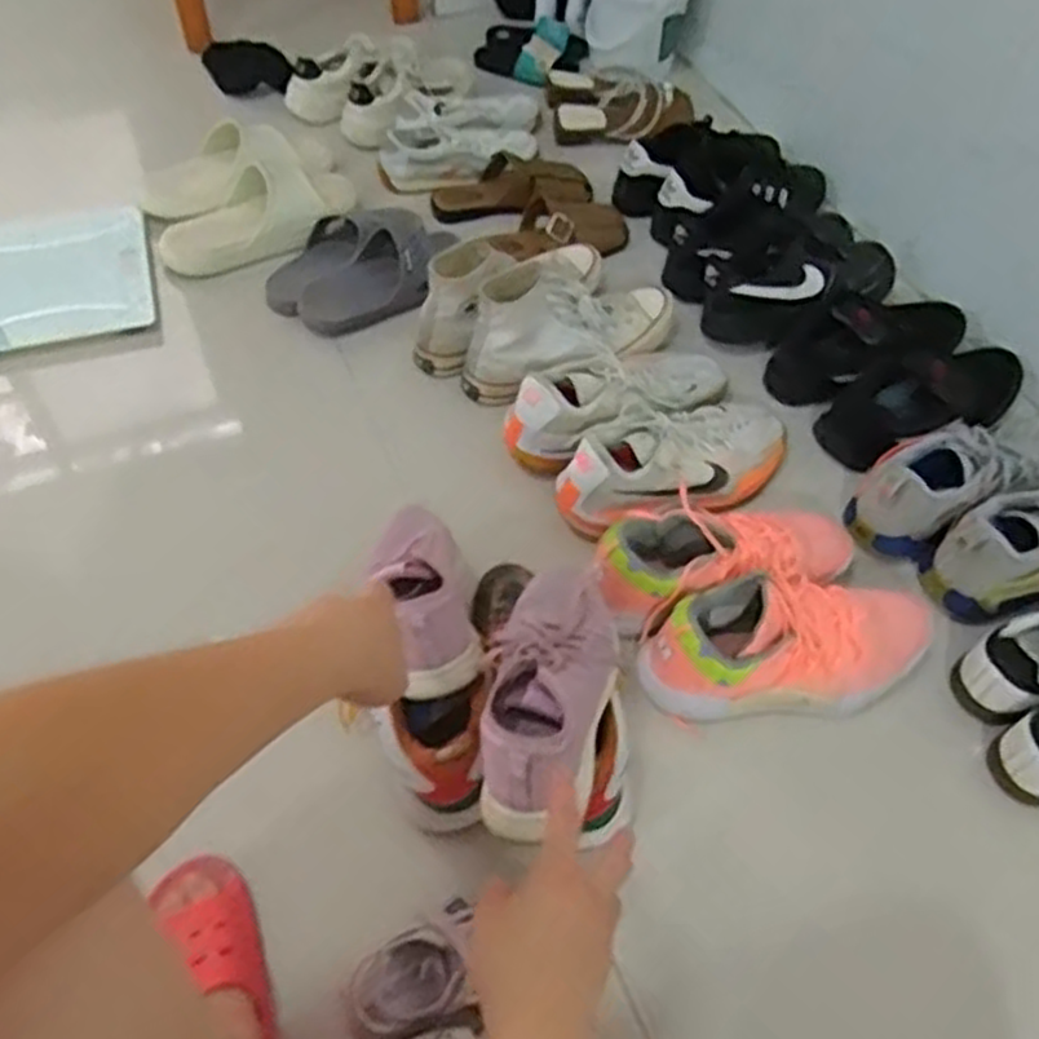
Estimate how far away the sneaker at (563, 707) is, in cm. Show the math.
Opposite edges: (586, 569), (586, 846)
Actual size across the view ≈ 23.7 cm
Size in the image = 846 - 569 = 277 px
Focal length ≈ 910 px
Distance from the camera = focal length × actual size / size in the image = 910 × 23.7 / 277 = 77.9 cm
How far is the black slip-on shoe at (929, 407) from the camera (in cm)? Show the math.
Opposite edges: (814, 436), (1021, 364)
Actual size across the view ≈ 27.4 cm
Size in the image = √((1021 - 814)² + (436 - 364)²) = 219 px
Distance from the camera = focal length × actual size / size in the image = 910 × 27.4 / 219 = 113.9 cm
